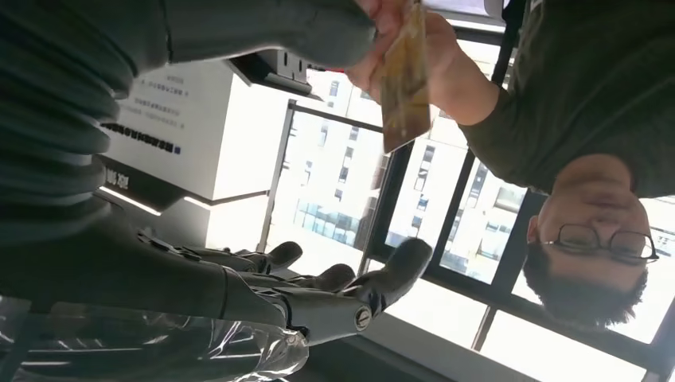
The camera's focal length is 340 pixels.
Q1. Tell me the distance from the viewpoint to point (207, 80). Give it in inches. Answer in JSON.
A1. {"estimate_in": 119}

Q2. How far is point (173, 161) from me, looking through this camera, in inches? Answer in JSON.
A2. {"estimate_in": 124}

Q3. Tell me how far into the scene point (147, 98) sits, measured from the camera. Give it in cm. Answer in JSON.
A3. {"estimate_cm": 319}

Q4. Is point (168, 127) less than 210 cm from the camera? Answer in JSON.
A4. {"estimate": false}

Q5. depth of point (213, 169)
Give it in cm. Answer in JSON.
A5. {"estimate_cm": 306}

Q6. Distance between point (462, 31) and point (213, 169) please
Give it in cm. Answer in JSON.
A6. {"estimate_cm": 263}

